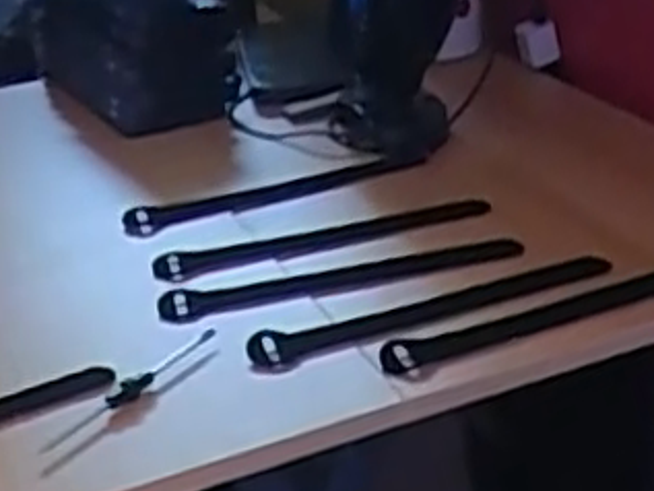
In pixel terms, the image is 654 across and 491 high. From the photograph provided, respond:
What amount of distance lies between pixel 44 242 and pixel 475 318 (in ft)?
2.210

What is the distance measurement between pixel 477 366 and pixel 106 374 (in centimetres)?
18.0

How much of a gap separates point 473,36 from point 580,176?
1.416ft

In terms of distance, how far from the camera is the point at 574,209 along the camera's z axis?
0.806 metres

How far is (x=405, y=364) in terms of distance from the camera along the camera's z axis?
59.5 centimetres

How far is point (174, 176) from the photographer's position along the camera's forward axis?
1064mm

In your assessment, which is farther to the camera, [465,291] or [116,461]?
[465,291]

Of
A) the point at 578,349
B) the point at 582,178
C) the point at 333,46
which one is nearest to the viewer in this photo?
the point at 578,349

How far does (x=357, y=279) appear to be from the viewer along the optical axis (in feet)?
2.236

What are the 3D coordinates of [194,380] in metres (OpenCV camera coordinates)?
(-0.063, 0.065, 0.583)

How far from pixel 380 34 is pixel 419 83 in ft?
0.160

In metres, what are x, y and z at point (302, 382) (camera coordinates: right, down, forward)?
(-0.012, 0.066, 0.587)

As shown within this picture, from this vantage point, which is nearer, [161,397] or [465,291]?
[161,397]

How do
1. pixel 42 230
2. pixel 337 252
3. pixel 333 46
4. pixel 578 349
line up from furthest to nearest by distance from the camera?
pixel 42 230 → pixel 333 46 → pixel 337 252 → pixel 578 349

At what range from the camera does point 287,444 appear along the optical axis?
0.537m

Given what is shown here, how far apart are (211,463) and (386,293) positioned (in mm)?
174

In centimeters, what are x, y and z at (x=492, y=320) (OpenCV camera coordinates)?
(8.6, 3.9, 63.4)

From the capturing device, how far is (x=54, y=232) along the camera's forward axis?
118.8 cm

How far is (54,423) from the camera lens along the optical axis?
0.553 metres

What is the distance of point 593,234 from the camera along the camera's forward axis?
0.799m

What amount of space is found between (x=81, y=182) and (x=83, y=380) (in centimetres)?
55.1

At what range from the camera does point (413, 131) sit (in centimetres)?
93.2

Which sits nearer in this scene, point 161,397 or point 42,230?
point 161,397
